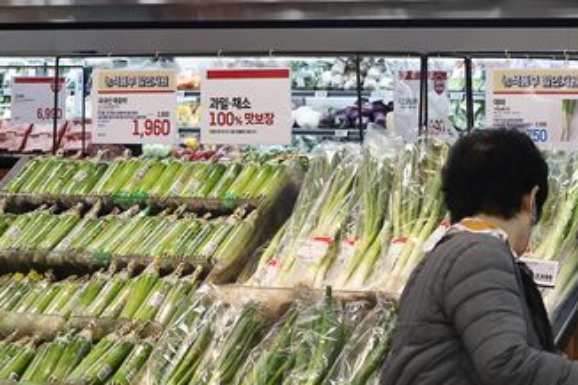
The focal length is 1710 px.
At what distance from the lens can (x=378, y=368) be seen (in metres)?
4.13

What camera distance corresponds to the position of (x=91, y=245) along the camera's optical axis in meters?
5.04

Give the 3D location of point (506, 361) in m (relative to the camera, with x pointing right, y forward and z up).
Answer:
(0.38, 2.96, -0.29)

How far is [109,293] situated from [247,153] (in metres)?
0.82

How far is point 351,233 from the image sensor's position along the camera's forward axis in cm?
467

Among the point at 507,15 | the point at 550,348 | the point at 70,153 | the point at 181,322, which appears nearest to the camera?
the point at 550,348

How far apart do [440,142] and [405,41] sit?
5678mm

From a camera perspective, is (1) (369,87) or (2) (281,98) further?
(1) (369,87)

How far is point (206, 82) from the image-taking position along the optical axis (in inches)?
207

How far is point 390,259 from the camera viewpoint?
450 cm

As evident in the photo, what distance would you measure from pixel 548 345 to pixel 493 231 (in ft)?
0.82

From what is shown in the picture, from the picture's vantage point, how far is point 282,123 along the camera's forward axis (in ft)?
17.0

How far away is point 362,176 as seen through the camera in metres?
4.75

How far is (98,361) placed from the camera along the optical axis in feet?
15.0

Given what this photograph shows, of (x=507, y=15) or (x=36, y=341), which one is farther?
(x=507, y=15)

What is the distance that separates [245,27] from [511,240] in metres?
7.91

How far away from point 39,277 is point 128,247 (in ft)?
0.98

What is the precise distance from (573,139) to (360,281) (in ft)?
2.93

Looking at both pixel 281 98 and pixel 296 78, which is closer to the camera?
pixel 281 98

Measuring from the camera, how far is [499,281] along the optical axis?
3051mm

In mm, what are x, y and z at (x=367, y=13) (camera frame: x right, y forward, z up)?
(482, 10466, 1093)

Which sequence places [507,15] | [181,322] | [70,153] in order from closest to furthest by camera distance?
[181,322] < [70,153] < [507,15]

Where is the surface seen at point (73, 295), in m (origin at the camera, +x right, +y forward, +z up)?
(-0.61, 4.89, -0.29)
